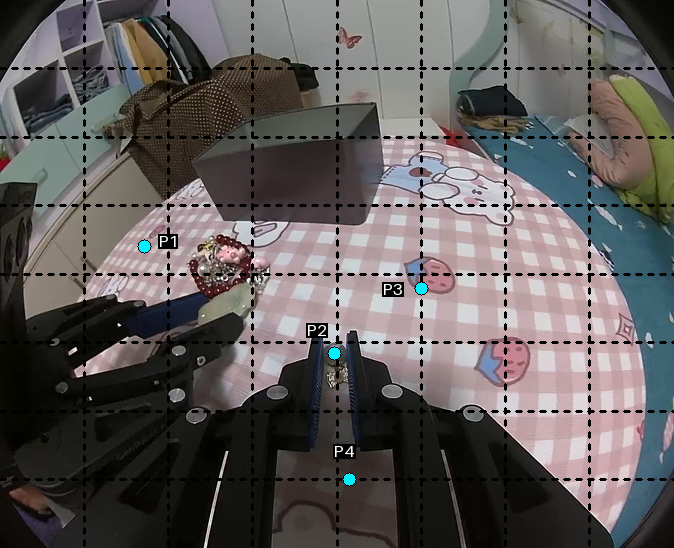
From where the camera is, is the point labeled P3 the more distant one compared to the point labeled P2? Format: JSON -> {"value": true}
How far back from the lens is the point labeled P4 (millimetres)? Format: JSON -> {"value_mm": 90}
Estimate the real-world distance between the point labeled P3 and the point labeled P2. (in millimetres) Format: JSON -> {"value_mm": 63}
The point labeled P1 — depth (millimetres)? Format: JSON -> {"value_mm": 252}
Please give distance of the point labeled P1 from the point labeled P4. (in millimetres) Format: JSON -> {"value_mm": 311}
